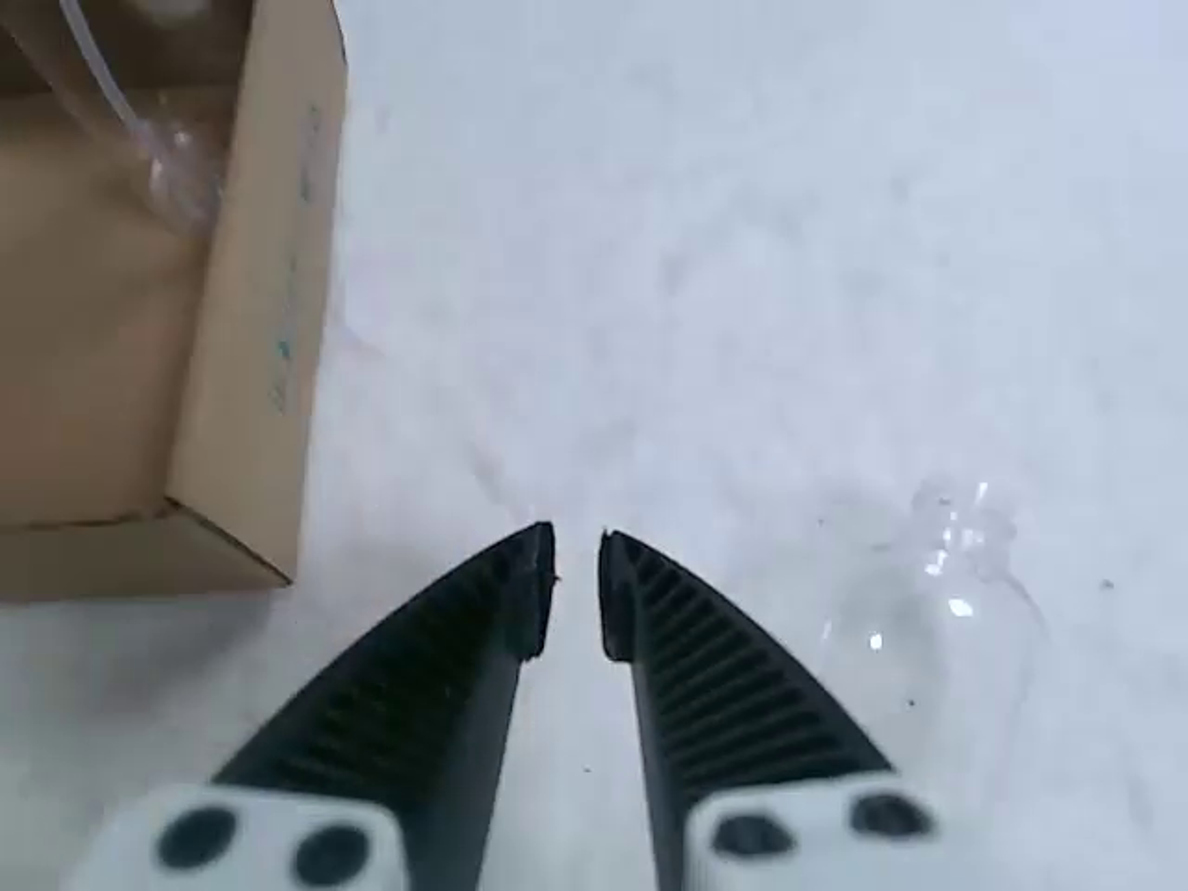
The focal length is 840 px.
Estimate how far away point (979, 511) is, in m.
0.203
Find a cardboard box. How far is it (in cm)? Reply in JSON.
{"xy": [158, 353], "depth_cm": 22.3}
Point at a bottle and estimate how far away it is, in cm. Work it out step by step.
Pixel: (934, 635)
Endpoints: (832, 607), (1034, 669)
Size in the image = sqrt((1034 - 832)^2 + (669 - 607)^2) = 211 px
Real size: about 4.5 cm
Distance = focal length * real size / size in the image = 840 * 4.5 / 211 = 17.9 cm
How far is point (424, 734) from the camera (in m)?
0.091
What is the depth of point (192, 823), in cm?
7.3
